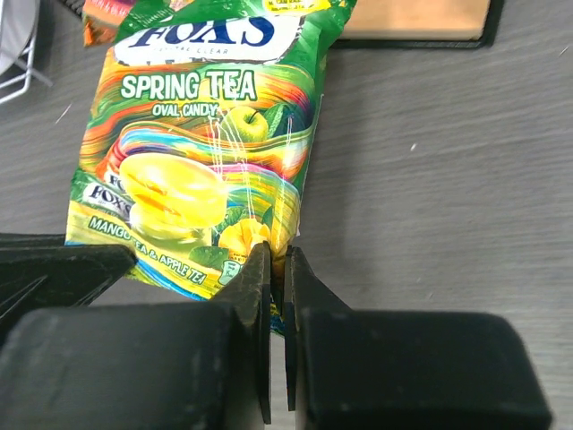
Need depth of the surface at (15, 380) from the camera. In millimeters, please.
30 millimeters
If I drew a straight line from the surface at (458, 254) to the surface at (169, 93), how long would it be, in millimeters?
159 millimeters
Work out how far the surface at (531, 34) is from the camera's viewpoint. In millimeters, please.
184 millimeters
The surface at (458, 254) — depth, in millimeters?
176 millimeters
Depth of the surface at (196, 159) from the viewer, in millimeters?
153 millimeters
